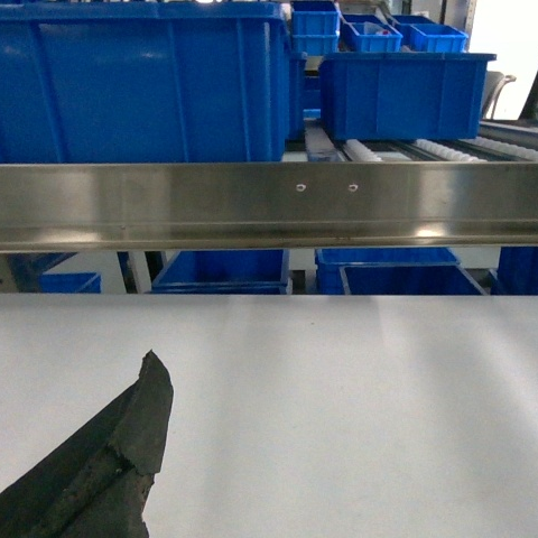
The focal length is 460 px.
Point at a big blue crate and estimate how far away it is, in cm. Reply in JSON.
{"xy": [419, 94], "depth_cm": 92.1}
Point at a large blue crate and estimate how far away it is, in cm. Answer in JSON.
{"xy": [330, 283], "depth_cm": 124.6}
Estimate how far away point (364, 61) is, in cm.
88.6
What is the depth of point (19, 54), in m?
0.442
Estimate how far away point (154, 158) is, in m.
0.489
